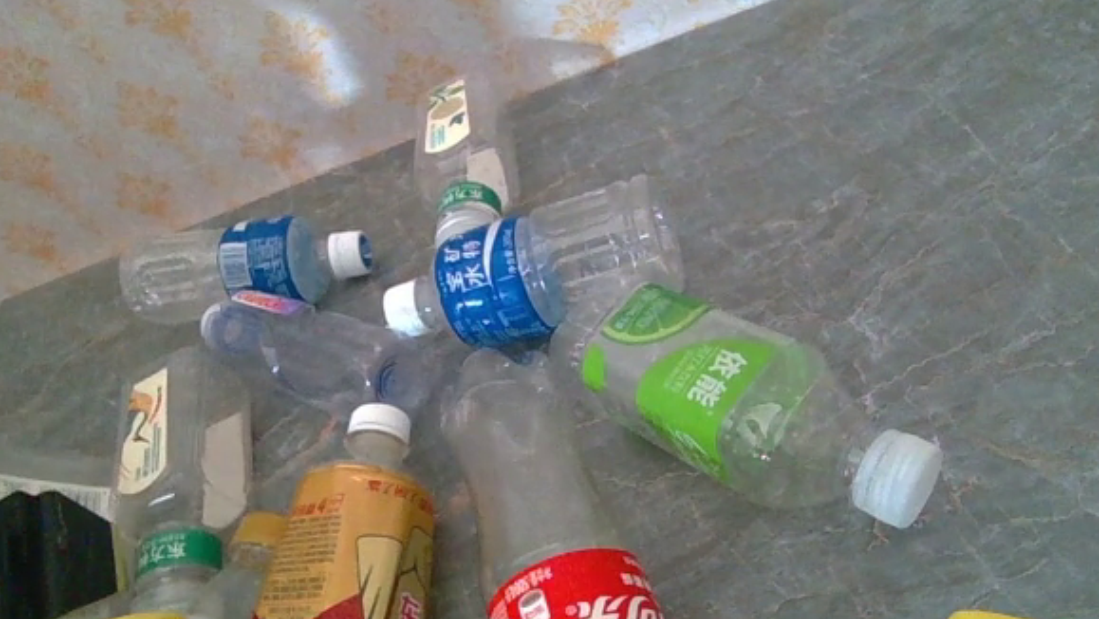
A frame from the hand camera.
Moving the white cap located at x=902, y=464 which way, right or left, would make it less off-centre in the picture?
left
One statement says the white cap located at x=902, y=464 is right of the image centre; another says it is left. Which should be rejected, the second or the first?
the second
